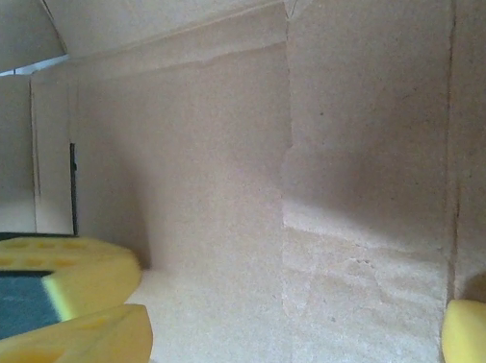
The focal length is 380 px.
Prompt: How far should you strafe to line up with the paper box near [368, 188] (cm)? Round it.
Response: Right 2 centimeters.

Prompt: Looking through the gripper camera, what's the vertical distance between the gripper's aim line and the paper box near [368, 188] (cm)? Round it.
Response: Up 2 centimeters.

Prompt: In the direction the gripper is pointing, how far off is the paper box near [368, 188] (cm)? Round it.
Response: 3 centimeters.

